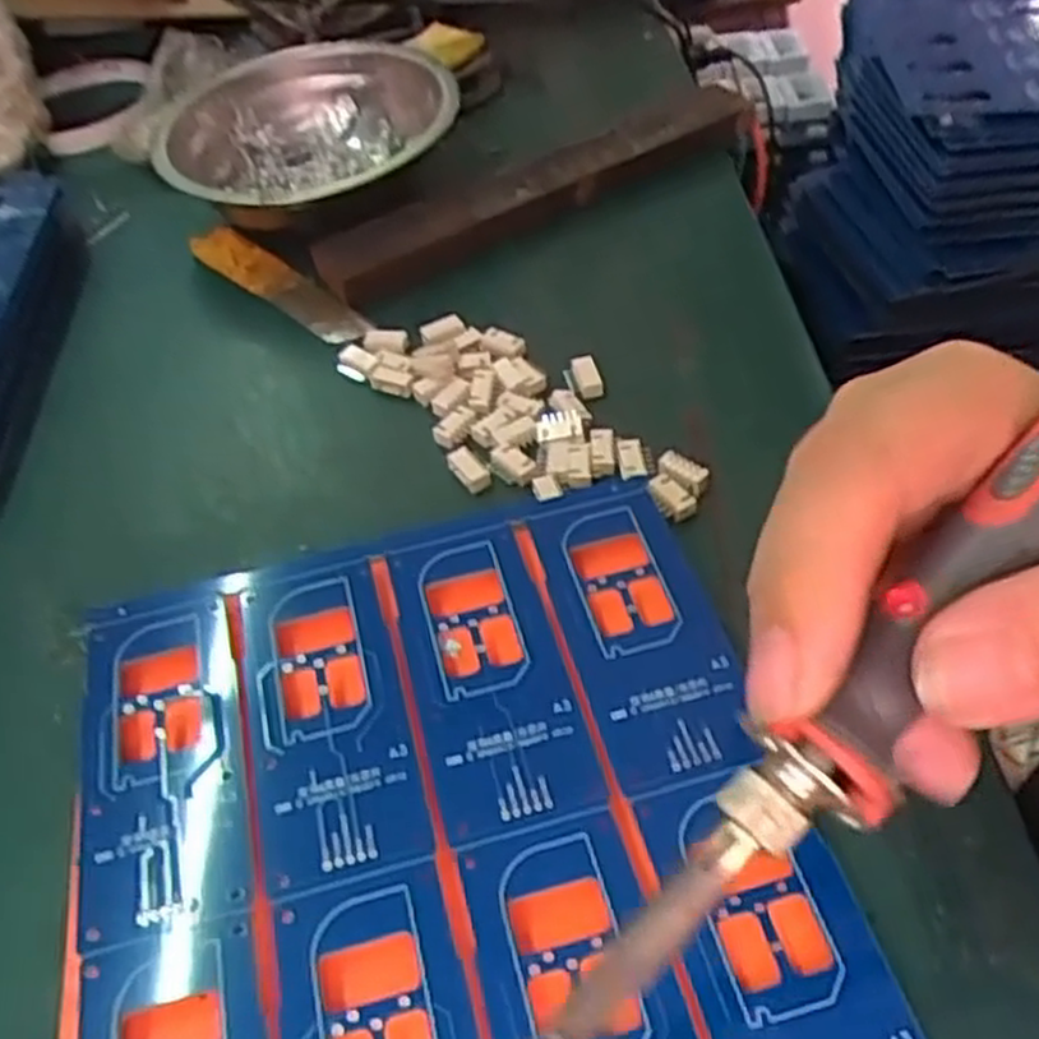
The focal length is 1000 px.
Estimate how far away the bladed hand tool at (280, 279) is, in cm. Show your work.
Opposite edges: (198, 236), (360, 337)
Real span across the line of sight ~ 7.6 cm
Apparent span = sqrt((360 - 198)**2 + (337 - 236)**2) = 191 px
Distance from the camera = focal length * real span / apparent span = 1000 * 7.6 / 191 = 39.8 cm
